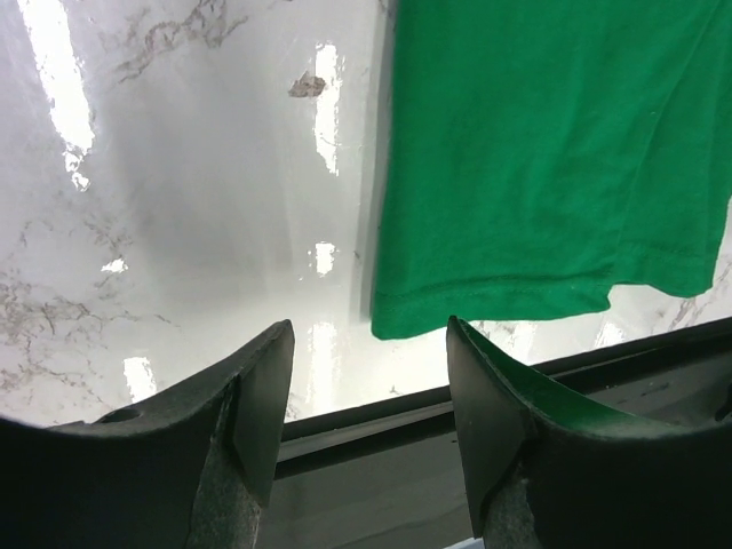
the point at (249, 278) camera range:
6.2 inches
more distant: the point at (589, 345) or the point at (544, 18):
The point at (589, 345)
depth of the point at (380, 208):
6.4 inches
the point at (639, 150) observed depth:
7.2 inches
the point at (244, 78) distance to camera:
5.0 inches
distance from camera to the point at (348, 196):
6.2 inches
